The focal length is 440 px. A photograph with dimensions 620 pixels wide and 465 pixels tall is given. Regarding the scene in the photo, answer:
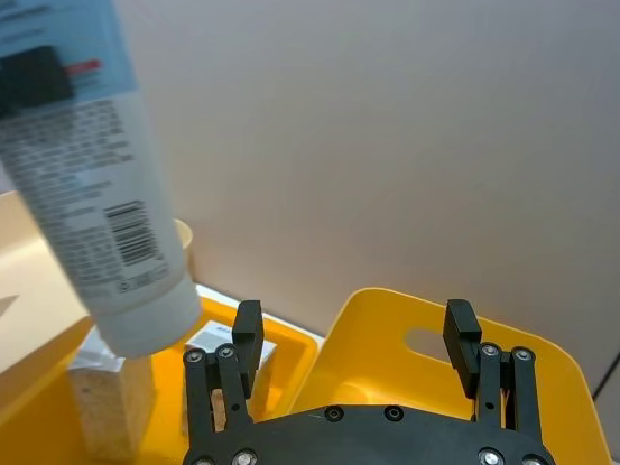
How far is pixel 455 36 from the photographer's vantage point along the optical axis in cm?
34.2

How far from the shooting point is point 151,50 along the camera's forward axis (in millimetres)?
476

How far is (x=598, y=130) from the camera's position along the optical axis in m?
0.323

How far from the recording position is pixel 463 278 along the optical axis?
0.419 meters

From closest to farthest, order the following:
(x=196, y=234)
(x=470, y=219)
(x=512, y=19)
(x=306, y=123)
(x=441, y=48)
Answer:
(x=512, y=19) < (x=441, y=48) < (x=470, y=219) < (x=306, y=123) < (x=196, y=234)

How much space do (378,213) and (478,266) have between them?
10.7 centimetres

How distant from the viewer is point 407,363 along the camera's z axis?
43.6 centimetres

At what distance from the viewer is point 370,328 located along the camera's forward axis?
1.414ft

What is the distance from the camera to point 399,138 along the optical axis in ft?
1.293

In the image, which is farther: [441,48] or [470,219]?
[470,219]

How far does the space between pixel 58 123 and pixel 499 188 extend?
32.9cm

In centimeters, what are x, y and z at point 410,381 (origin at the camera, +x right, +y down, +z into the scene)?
(10.2, 15.1, 44.2)

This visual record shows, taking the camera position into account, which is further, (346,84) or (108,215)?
(346,84)

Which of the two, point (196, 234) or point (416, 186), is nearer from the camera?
point (416, 186)

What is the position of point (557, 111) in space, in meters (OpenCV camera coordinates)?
(0.192, -0.094, 0.330)

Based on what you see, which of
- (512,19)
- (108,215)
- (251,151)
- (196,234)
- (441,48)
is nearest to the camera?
(108,215)

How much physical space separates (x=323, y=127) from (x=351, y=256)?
13.7 cm

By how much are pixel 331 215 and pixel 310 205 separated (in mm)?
26

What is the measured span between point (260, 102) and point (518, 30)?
24.0 cm

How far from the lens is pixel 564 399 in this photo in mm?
355

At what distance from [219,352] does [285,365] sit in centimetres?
28.2

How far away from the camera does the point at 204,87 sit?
1.526 ft

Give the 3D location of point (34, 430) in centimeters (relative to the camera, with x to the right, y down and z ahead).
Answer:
(-20.3, 14.7, 33.3)
